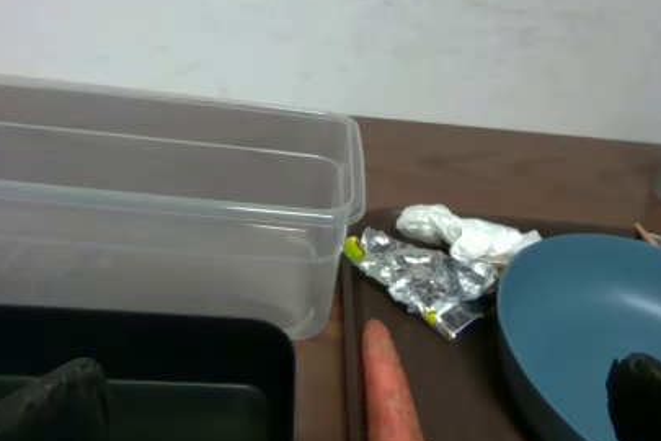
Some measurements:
Should someone behind the camera, looking the same way, grab the blue plate @ x=606, y=296 with their right or left hand to avoid reaching across their body?
right
Suppose a grasp at the current spot misses the foil wrapper. Seen from the camera, which side of the foil wrapper did the empty grasp land on, right or left?
left
With pixel x growing to the right, is the foil wrapper's x-coordinate larger or smaller than the gripper's in the camera image?
larger
